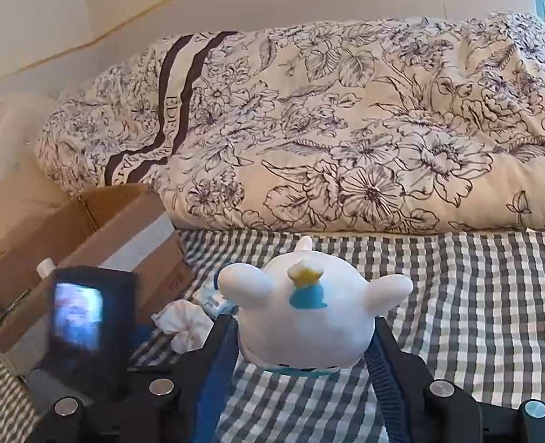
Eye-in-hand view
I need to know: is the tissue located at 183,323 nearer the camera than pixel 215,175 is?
Yes.

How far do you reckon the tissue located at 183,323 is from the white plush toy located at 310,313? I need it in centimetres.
Approximately 31.1 cm.

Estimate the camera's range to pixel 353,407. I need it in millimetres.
Approximately 247 mm.

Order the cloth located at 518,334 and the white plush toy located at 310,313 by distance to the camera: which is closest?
The white plush toy.

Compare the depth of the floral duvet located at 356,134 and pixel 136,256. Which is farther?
The floral duvet located at 356,134.

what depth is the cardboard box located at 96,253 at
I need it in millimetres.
Approximately 324 mm.

